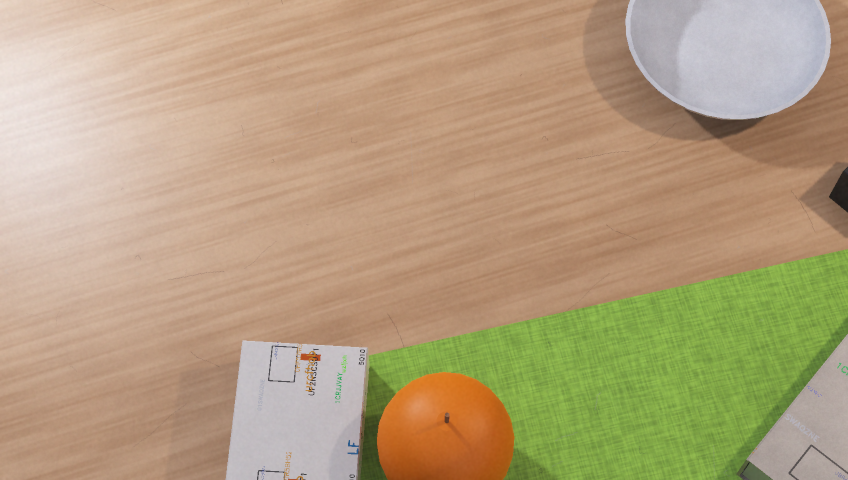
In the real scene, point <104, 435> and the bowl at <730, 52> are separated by 0.462 m, point to point.
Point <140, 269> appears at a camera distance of 0.896 m.
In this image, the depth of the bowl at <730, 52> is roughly 0.961 m.
